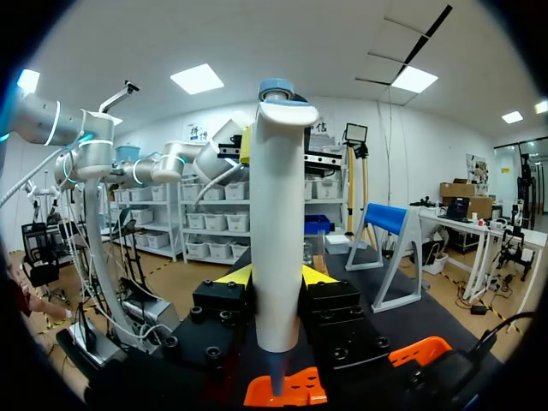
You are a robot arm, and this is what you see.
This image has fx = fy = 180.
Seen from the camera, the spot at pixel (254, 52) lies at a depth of 1532 millimetres.
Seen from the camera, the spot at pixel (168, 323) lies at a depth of 827 millimetres.
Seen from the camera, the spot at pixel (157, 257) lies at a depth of 2507 millimetres.
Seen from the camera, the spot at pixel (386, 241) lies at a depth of 2510 millimetres.
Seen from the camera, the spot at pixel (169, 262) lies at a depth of 2356 millimetres.
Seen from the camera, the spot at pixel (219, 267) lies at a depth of 2365 millimetres.
